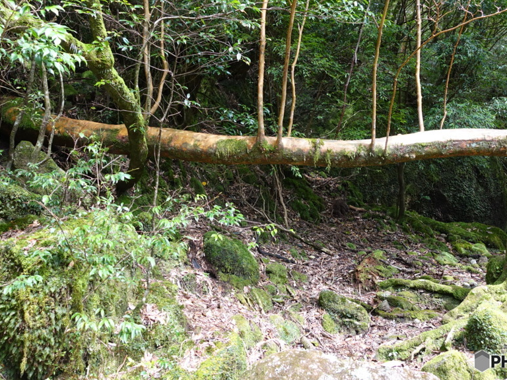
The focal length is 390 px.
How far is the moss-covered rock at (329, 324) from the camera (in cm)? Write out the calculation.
Endpoints: (323, 314), (337, 333)
True size: about 29.7 cm
Size in the image = sqrt((337 - 323)^2 + (333 - 314)^2) = 24 px
Depth = focal length * true size / size in the image = 390 * 29.7 / 24 = 482.6 cm
